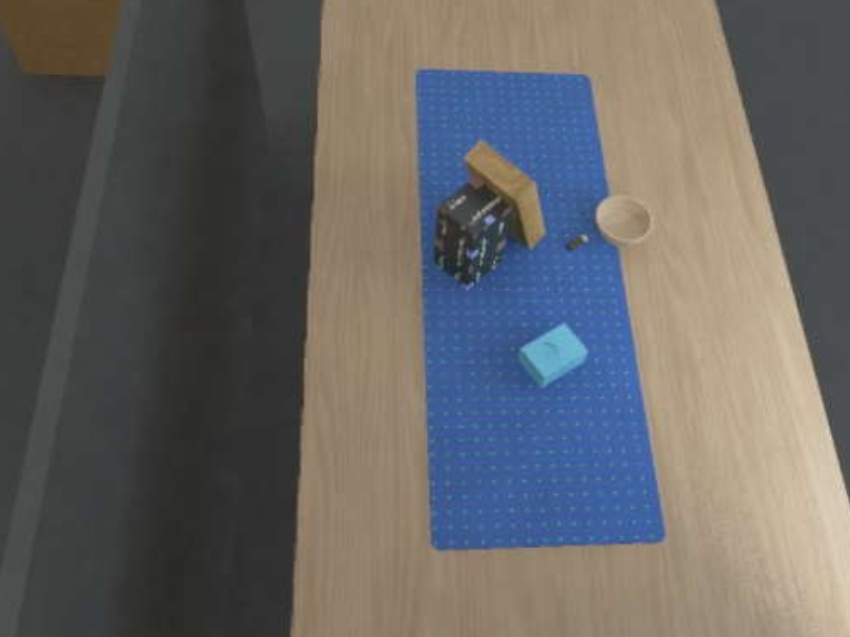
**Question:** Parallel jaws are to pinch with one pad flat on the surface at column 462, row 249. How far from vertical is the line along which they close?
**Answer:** Around 90°

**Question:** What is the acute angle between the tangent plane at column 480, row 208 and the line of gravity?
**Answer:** Around 90°

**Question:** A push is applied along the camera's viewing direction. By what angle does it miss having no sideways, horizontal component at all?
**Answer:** Around 31°

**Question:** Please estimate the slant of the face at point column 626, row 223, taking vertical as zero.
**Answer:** Around 88°

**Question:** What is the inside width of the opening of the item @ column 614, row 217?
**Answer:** Around 6.7cm

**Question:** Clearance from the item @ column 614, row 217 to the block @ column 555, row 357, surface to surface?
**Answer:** Around 14.2cm

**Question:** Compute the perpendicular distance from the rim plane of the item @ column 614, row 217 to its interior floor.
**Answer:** Around 2.1cm

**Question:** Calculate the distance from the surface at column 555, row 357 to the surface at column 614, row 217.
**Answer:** Around 23.6cm

